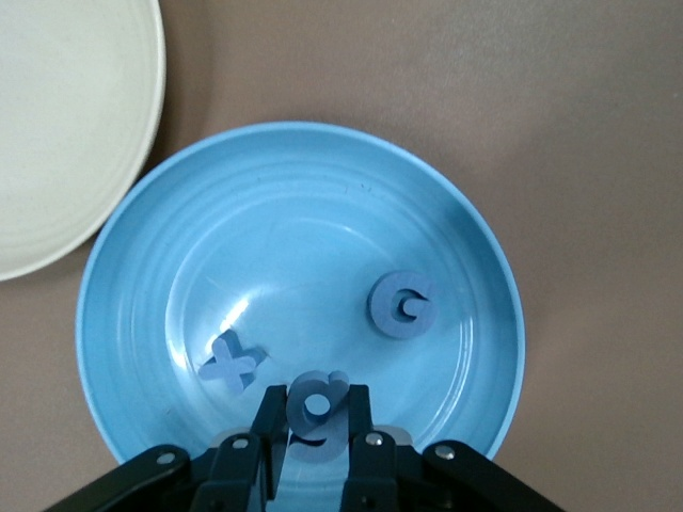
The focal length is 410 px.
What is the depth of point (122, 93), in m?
0.19
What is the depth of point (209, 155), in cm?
17.5
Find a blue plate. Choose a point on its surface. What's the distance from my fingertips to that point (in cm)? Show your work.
Where the fingertips would meet: at (316, 408), depth ~ 16.4 cm
Blue plate: at (264, 232), depth ~ 19.8 cm
Forward = object depth - fingertip depth = 19.8 - 16.4 = 3.4 cm
Right of the fingertips ~ -2.7 cm
Down from the fingertips ~ -7.2 cm
Total distance = sqrt(forward**2 + right**2 + down**2) = sqrt(3.4**2 + (-2.7)**2 + (-7.2)**2) = 8.4 cm
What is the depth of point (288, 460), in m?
0.21
